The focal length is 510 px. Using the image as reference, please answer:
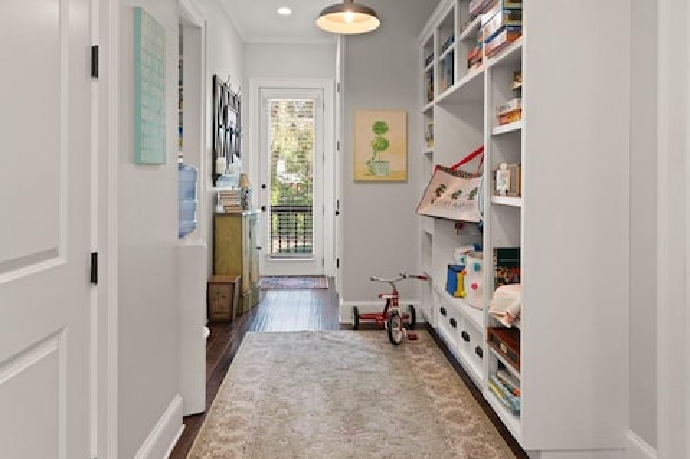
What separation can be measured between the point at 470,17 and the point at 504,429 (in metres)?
2.21

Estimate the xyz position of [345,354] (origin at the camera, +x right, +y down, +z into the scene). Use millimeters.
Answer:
(3, 837, 3457)

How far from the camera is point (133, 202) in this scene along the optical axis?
5.83ft

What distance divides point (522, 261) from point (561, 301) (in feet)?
0.70

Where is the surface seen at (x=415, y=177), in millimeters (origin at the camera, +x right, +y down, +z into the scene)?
(598, -441, 4256)

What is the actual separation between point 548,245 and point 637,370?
58 cm

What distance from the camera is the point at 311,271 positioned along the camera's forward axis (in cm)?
660

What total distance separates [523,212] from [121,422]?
5.32 ft

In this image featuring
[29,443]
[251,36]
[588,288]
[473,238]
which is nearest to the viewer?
[29,443]

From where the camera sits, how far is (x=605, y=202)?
199 cm

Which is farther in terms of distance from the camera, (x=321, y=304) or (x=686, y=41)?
(x=321, y=304)

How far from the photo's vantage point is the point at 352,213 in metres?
4.26

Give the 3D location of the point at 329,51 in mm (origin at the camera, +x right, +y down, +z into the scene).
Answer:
(-197, -2258, 6303)

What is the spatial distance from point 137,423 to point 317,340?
1981mm

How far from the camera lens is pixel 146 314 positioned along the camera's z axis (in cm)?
194

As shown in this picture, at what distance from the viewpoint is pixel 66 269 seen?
1.38 m

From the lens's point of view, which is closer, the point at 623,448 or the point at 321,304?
the point at 623,448

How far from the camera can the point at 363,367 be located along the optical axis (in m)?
3.21

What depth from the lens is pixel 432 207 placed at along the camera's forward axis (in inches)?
126

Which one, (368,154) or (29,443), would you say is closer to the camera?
(29,443)

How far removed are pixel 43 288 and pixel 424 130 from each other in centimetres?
336

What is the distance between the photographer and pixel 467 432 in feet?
7.78

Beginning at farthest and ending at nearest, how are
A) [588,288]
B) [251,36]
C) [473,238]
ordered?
[251,36] > [473,238] > [588,288]
